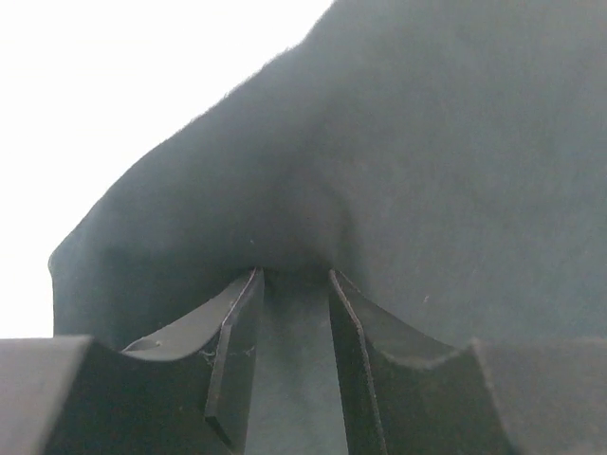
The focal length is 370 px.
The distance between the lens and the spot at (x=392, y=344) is 7 cm.
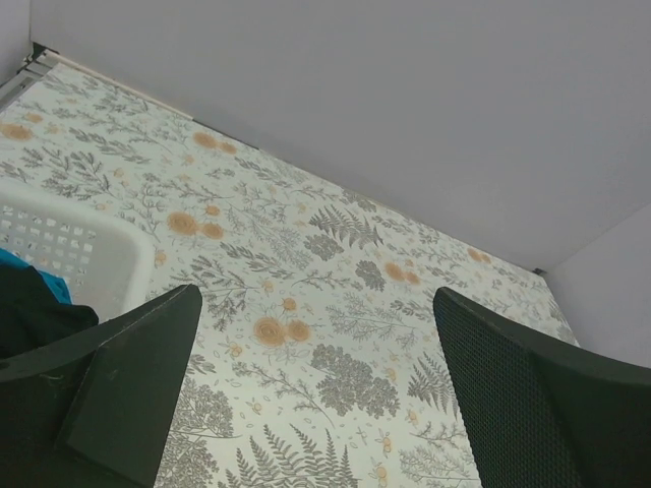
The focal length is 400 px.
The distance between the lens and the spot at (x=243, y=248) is 54 cm.
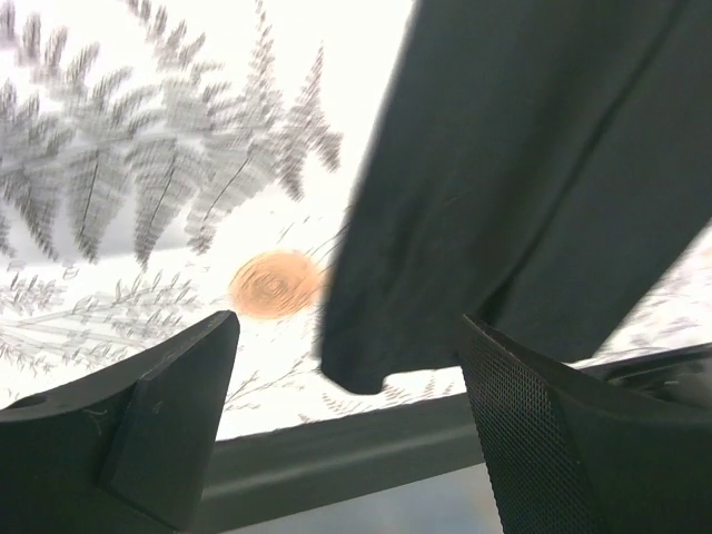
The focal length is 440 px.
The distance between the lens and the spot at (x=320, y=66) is 15 cm.
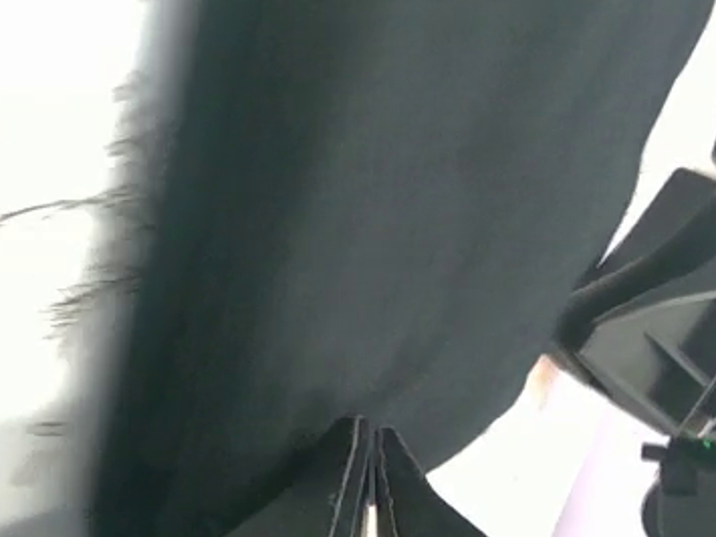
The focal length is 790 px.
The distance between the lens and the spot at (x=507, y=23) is 16 cm.
